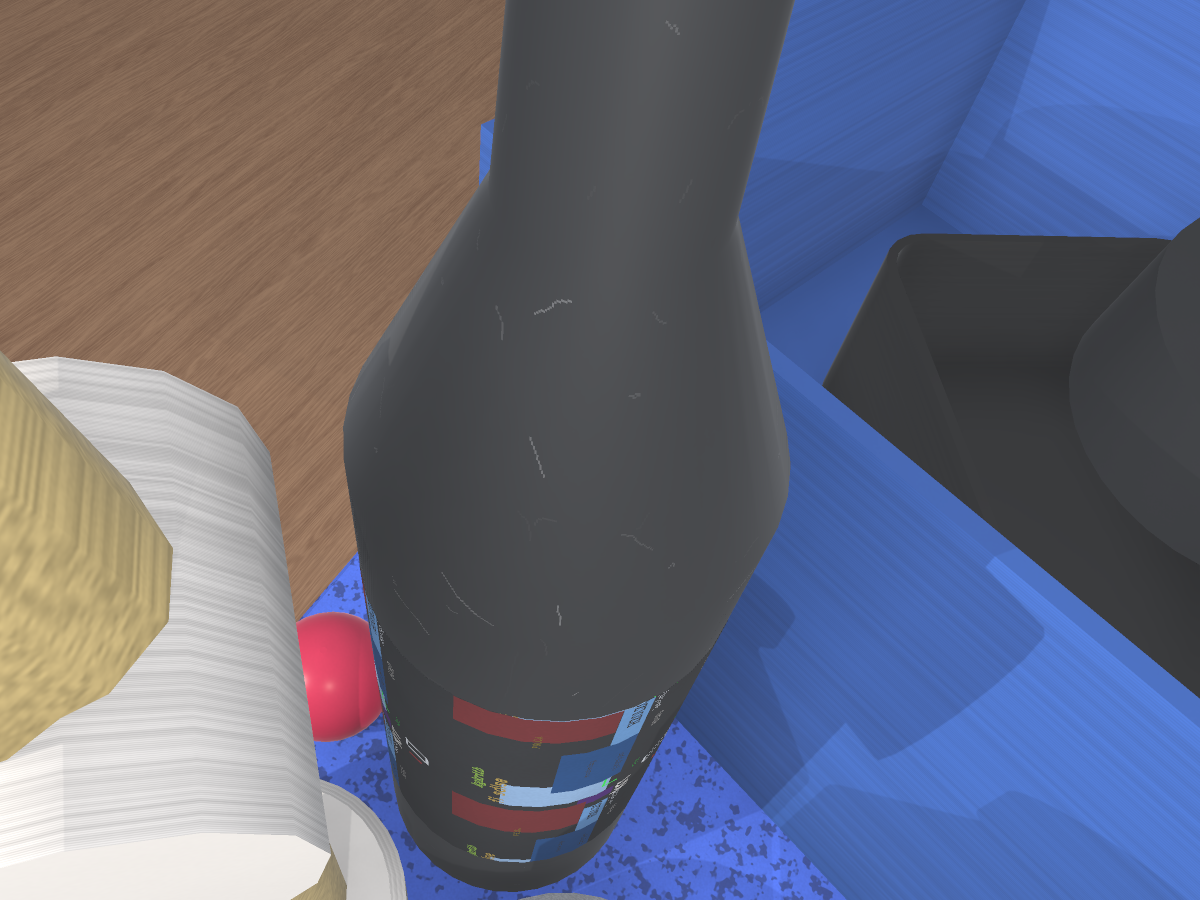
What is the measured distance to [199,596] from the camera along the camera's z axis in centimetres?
11.1

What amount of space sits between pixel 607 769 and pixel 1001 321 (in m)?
0.295

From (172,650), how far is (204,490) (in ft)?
0.078

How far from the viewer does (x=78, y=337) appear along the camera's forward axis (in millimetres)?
1189

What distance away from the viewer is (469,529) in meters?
0.137

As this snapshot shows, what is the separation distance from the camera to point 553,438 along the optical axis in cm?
12.6

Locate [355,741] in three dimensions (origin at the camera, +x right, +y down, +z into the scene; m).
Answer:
(-0.079, 0.094, 0.314)

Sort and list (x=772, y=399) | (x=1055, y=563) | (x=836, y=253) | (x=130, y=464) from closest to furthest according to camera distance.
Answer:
(x=130, y=464) → (x=772, y=399) → (x=1055, y=563) → (x=836, y=253)

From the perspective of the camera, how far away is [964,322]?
0.411 m

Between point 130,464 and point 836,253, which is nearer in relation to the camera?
point 130,464

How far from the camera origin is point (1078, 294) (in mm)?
404

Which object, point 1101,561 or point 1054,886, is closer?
point 1054,886

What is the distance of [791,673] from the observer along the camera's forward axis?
0.259 metres

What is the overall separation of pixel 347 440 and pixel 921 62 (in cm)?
31.9

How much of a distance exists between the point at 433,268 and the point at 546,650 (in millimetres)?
59

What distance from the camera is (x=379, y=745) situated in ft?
1.032

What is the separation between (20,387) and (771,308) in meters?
0.387

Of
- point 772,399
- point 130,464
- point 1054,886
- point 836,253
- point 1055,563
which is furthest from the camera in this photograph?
point 836,253

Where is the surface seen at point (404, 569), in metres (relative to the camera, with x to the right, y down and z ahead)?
(-0.029, 0.018, 0.146)

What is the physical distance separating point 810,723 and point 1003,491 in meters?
0.182

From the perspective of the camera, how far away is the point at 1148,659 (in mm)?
172

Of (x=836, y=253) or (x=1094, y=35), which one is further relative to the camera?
(x=836, y=253)

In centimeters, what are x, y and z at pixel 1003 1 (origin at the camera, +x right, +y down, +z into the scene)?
(16.6, -18.4, 39.8)
